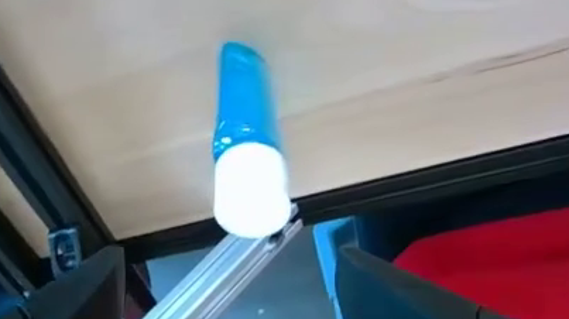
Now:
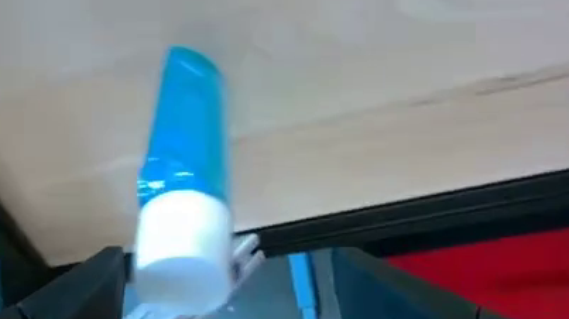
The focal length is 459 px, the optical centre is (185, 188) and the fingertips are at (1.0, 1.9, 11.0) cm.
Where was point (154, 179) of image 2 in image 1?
[224, 136]
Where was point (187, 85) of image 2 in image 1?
[240, 70]
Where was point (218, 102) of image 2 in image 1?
[265, 84]
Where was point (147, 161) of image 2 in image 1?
[219, 125]
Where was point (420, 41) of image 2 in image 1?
[430, 26]
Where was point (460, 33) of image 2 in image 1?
[466, 18]
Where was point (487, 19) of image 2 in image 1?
[488, 6]
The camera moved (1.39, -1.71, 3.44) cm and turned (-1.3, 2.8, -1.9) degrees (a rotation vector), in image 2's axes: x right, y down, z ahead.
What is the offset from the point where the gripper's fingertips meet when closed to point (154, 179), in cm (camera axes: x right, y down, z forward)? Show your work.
Same point in image 1: (224, 136)
Lens distortion: small
Corrected for the turn = (224, 136) rotated by (1.3, -2.8, 1.9) degrees = (203, 127)
Disparity in y = 127 - 179 = -52 px
Pixels from centre = 127 - 188 = -61 px
Depth = (focal length × move down - pixels from centre × move ahead) / disparity = (459 × (-1.71) - (-61) × 3.44) / (-52) = (-784.89 - (-209.84)) / (-52) = -575.05 / (-52) = 11.1 cm
Right of the camera = (x - centre x) × depth / focal length = (154 - 185) × 11.1 / 459 = -0.7 cm
Down from the camera = (y - centre y) × depth / focal length = (179 - 188) × 11.1 / 459 = -0.2 cm
Offset = (right, down, depth) - fingertips = (-0.7, -0.2, 11.1) - (1.0, 1.9, 11.0) = (-1.7, -2.1, 0.1) cm
If I closed now, would that point be between the fingertips? no
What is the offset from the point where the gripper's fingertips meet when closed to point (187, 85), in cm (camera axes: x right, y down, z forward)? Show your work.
Same point in image 1: (240, 70)
Lens distortion: small
Corrected for the turn = (240, 70) rotated by (1.3, -2.8, 1.9) degrees = (222, 61)
Disparity in x = 222 - 187 = 35 px
Pixels from centre = 222 - 185 = 37 px
Depth = (focal length × move right - pixels from centre × move ahead) / disparity = (459 × 1.39 - 37 × 3.44) / 35 = (638.01 - 127.28) / 35 = 510.73 / 35 = 14.6 cm
Right of the camera = (x - centre x) × depth / focal length = (187 - 185) × 14.6 / 459 = 0.1 cm
Down from the camera = (y - centre y) × depth / focal length = (85 - 188) × 14.6 / 459 = -3.3 cm
Offset = (right, down, depth) - fingertips = (0.1, -3.3, 14.6) - (1.0, 1.9, 11.0) = (-0.9, -5.2, 3.6) cm
If I closed now, would that point be between the fingertips? no
